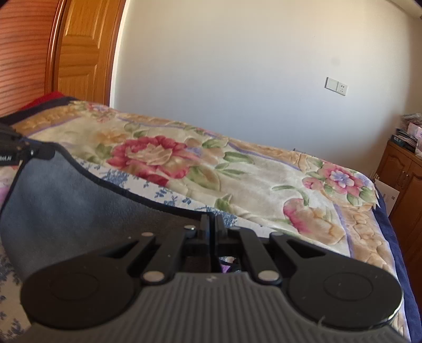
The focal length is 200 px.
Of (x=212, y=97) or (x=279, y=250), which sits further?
(x=212, y=97)

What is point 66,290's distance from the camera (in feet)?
0.129

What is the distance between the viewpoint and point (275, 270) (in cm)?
5.8

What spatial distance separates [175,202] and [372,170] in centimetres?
159.6

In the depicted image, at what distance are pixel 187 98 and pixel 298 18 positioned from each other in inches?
42.71

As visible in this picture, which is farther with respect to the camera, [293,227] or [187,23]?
[187,23]

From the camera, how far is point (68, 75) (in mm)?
1083

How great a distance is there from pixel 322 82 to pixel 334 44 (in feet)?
1.070

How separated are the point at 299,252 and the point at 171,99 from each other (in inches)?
64.19

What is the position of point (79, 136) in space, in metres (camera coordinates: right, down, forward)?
(-0.461, -0.129, 0.555)

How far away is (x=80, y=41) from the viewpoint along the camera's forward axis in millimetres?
1028

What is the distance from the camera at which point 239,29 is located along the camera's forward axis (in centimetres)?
112.7

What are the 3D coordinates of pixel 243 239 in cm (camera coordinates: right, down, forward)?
(1.4, 3.0, 8.3)

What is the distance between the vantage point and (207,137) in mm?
700

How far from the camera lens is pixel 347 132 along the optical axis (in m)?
1.166

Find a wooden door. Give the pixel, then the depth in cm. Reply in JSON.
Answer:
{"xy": [84, 53], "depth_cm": 112.5}

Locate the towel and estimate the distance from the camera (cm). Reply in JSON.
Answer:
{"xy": [79, 206], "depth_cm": 18.5}

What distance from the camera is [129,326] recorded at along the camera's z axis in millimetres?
33
